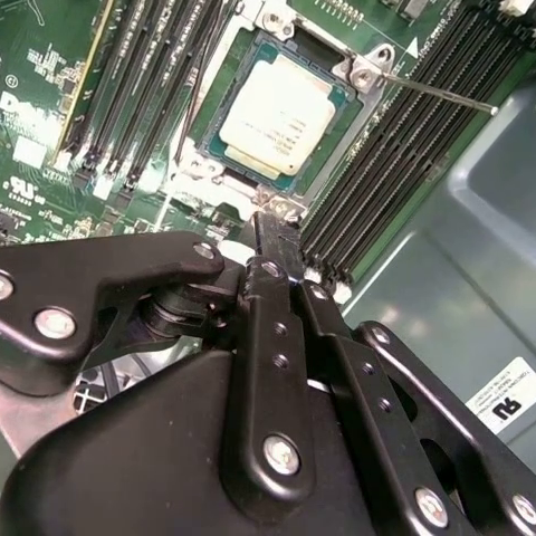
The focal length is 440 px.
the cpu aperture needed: 4.3 centimeters.
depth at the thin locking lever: 15.6 centimeters.
